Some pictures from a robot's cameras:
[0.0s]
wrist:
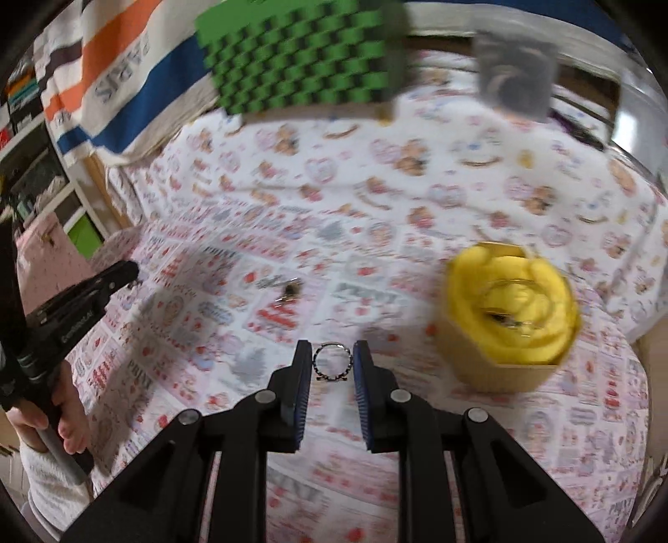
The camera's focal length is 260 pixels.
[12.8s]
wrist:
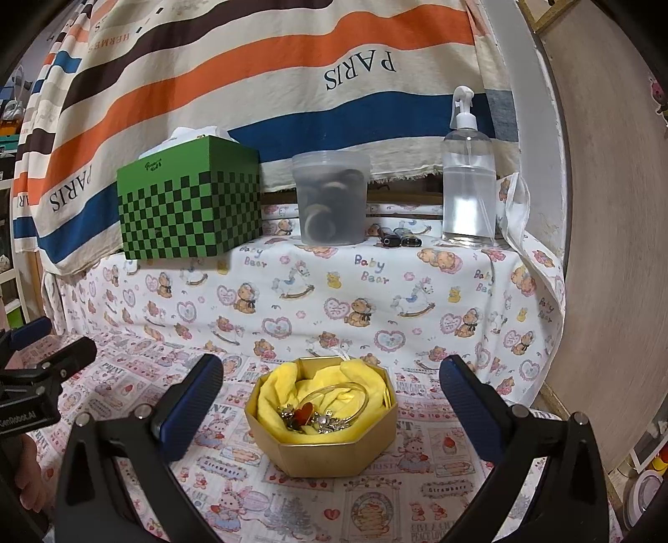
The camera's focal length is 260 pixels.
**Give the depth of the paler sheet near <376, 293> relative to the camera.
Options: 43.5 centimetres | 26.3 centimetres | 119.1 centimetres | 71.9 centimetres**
26.3 centimetres

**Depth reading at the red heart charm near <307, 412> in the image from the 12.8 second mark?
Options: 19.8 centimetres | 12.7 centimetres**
19.8 centimetres

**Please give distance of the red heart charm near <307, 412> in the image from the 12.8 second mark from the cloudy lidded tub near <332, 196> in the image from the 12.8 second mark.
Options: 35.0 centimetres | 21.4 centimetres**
21.4 centimetres

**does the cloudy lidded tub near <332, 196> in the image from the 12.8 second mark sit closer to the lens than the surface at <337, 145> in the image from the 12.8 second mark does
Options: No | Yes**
Yes

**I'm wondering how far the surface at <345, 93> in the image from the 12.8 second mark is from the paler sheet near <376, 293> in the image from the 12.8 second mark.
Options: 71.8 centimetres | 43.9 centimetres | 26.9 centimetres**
26.9 centimetres

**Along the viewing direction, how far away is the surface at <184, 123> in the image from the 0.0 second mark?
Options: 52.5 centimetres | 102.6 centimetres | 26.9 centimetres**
26.9 centimetres

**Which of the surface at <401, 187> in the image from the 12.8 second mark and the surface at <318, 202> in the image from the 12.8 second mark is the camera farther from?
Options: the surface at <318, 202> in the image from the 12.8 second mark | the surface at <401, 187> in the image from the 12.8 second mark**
the surface at <401, 187> in the image from the 12.8 second mark

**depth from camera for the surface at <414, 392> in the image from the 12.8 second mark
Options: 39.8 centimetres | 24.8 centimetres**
24.8 centimetres

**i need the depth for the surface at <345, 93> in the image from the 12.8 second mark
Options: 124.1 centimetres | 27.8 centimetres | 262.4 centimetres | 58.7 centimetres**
27.8 centimetres

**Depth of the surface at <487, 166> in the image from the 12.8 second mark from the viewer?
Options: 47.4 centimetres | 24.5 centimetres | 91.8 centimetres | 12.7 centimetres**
24.5 centimetres

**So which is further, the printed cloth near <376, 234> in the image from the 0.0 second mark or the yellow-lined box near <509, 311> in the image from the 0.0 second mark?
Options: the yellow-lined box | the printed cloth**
the printed cloth

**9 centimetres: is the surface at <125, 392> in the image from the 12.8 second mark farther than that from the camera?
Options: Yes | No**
Yes

